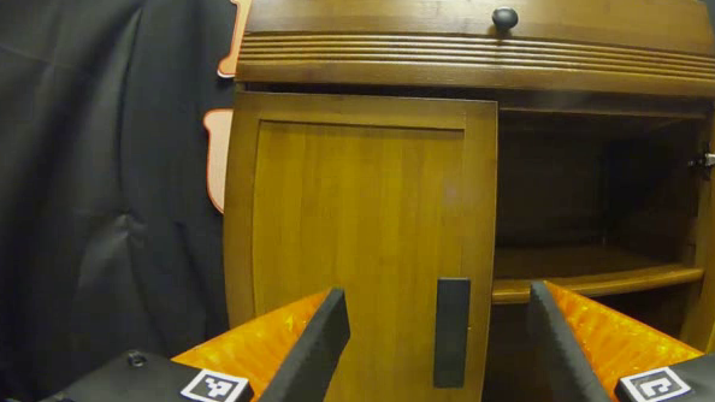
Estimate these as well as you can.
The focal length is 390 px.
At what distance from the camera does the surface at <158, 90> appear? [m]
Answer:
0.972
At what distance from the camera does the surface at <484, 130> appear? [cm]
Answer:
35.0
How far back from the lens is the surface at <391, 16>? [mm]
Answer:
356
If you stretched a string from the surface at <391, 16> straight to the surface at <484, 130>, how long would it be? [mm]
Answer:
168
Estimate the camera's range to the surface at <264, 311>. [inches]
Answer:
15.6
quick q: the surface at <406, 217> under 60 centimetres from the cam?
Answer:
Yes
